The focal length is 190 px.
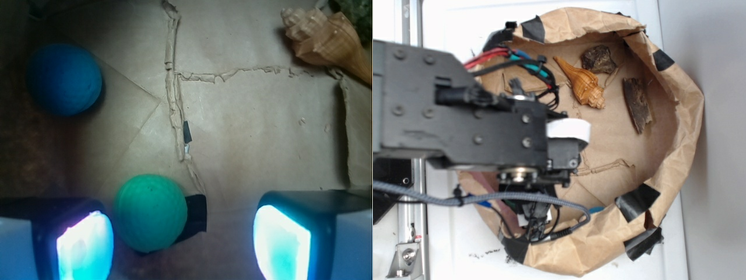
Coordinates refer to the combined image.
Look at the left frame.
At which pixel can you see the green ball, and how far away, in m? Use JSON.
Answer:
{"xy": [150, 213], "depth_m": 0.096}

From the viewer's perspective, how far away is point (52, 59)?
9.7cm

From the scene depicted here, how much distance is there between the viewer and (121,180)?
0.132m

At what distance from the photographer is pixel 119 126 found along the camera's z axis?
131 millimetres

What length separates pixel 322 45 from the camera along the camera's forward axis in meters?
0.102

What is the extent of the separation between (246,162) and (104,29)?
0.133m

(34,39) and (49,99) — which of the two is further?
(34,39)

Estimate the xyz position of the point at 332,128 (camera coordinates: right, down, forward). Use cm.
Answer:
(10.6, -1.0, 12.5)

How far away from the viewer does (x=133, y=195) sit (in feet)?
0.330

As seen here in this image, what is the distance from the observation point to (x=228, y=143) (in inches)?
5.08

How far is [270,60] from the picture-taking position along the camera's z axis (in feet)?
0.412

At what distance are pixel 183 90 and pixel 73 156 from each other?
90 millimetres

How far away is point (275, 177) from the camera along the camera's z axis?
0.420 ft

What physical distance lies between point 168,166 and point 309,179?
0.097 m

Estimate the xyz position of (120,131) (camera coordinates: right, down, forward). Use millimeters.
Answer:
(-39, -8, 131)

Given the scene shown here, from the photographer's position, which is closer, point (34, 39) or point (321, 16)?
point (321, 16)

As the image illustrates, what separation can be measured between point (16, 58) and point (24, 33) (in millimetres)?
20
